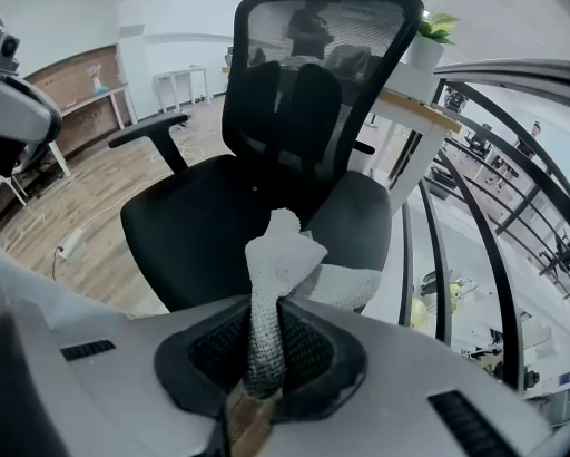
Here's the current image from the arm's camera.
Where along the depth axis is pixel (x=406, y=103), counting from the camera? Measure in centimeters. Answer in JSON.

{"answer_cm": 32.0}

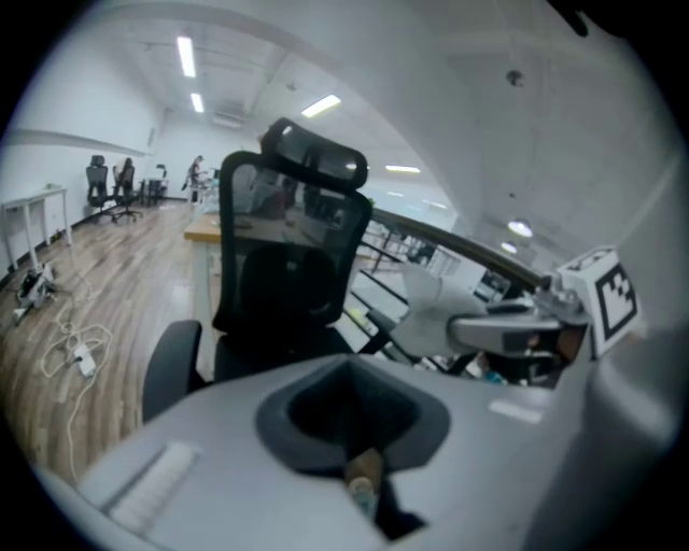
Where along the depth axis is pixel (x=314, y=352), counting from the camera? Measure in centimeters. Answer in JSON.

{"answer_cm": 53.9}

